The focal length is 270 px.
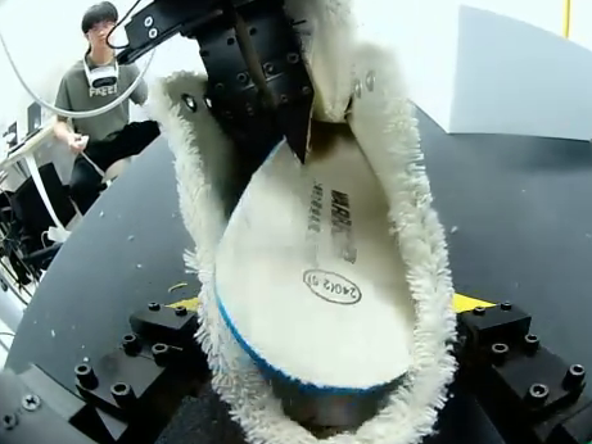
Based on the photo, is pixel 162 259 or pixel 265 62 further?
pixel 162 259

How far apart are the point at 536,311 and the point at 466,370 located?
0.234ft

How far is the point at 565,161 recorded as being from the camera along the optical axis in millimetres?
180

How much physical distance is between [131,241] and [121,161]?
139.7cm

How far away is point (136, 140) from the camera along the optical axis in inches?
47.59

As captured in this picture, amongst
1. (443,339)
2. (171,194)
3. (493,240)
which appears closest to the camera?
(443,339)

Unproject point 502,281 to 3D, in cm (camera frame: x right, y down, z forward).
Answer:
(10.4, 3.4, 10.8)

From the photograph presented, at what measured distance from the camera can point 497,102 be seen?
21.2 cm

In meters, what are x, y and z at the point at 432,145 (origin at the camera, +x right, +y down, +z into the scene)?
(0.127, -0.071, 0.226)

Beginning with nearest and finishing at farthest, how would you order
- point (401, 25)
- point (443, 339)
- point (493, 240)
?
1. point (443, 339)
2. point (493, 240)
3. point (401, 25)

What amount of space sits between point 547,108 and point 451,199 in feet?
0.778

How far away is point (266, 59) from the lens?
112 millimetres

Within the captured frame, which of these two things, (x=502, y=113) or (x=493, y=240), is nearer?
(x=493, y=240)

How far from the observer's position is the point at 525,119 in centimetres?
21.9

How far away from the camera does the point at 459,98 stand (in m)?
0.218

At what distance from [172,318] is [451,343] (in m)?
0.083

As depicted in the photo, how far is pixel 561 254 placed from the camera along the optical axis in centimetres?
10.6

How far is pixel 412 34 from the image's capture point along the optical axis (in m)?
0.278

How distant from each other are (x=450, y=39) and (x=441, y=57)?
0.031m

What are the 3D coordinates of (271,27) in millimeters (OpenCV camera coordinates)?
(-15, -90, 104)

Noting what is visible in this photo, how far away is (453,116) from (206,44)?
24.6 centimetres

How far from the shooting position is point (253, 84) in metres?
0.121

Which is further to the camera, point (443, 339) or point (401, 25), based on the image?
point (401, 25)
